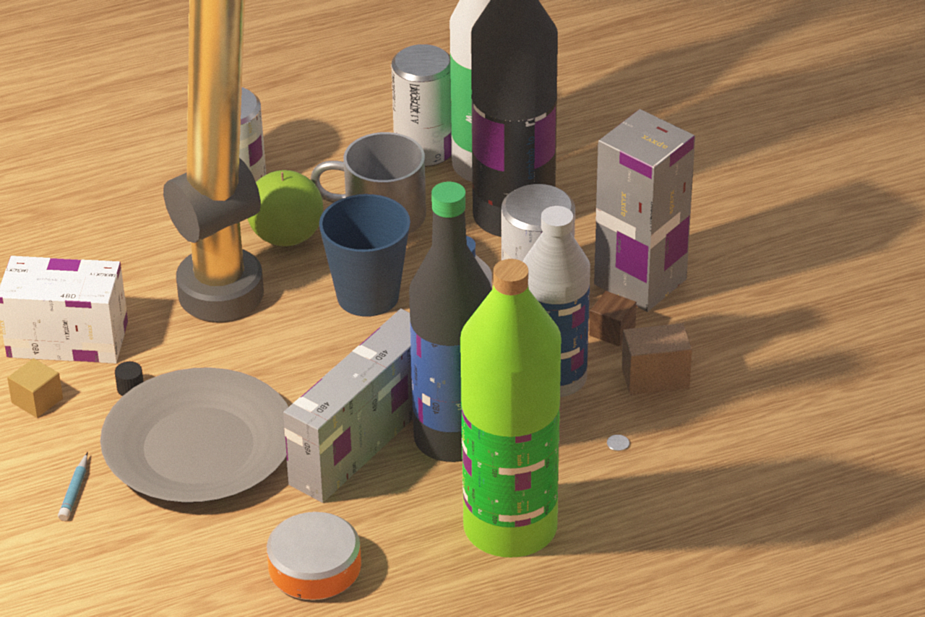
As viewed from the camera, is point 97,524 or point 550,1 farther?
point 550,1

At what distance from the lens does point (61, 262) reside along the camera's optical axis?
2626 millimetres

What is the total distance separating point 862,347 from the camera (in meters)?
2.64

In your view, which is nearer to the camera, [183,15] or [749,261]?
[749,261]

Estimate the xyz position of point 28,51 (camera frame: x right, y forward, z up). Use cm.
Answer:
(-50.1, 303.7, 29.6)

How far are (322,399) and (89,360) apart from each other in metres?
0.31

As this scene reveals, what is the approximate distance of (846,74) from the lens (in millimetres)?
2987

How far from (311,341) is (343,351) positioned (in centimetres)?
3.7

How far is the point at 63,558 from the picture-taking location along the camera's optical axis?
7.982 feet

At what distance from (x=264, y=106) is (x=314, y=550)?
724mm

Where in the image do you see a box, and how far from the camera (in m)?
(643, 209), 2.601 m

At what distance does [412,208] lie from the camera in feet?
9.07

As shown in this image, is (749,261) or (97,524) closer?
(97,524)

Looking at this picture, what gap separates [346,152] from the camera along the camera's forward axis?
276.4cm

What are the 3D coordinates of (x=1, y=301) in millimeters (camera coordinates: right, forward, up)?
(-454, 2591, 7)

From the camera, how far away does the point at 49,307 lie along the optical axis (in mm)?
2590

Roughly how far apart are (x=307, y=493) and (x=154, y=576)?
0.561 ft

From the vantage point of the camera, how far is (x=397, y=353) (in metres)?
2.50

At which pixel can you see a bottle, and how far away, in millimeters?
[563,292], 2500 millimeters
